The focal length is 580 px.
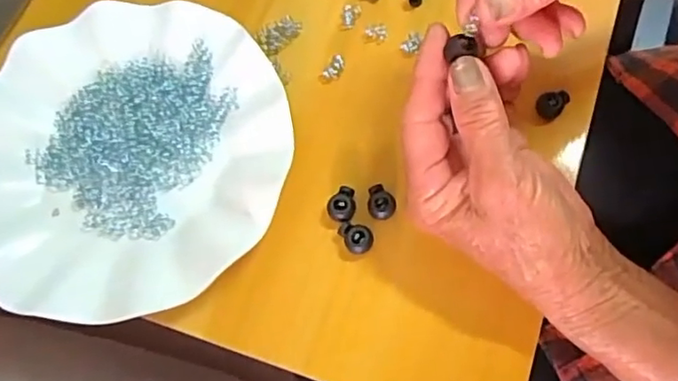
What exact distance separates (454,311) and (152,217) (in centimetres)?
17.3

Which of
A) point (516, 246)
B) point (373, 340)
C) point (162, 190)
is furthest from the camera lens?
point (162, 190)

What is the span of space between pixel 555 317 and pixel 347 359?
107 mm

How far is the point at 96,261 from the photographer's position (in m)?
0.323

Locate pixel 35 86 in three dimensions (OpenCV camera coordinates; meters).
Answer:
(-0.175, -0.061, 0.352)

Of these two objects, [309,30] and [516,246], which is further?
[309,30]

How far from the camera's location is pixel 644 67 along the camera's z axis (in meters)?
0.405

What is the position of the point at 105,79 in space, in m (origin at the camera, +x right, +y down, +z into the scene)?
(-0.138, -0.066, 0.356)

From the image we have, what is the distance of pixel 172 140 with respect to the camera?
342mm

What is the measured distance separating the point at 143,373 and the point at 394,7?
0.343 metres

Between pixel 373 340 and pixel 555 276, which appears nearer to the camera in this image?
pixel 555 276

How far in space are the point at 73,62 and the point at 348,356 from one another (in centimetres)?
23.5

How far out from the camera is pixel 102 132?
344 millimetres

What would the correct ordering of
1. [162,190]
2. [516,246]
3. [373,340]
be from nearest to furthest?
[516,246] < [373,340] < [162,190]

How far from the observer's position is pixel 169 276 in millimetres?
309

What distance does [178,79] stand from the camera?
0.350m

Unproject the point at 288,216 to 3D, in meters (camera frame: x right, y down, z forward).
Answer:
(-0.028, 0.015, 0.334)

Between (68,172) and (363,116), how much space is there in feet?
0.558

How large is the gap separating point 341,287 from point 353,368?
1.66 inches

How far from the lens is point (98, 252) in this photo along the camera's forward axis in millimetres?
327

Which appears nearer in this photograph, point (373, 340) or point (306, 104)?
point (373, 340)

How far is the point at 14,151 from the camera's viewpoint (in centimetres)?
34.6

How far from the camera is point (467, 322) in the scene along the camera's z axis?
11.93 inches
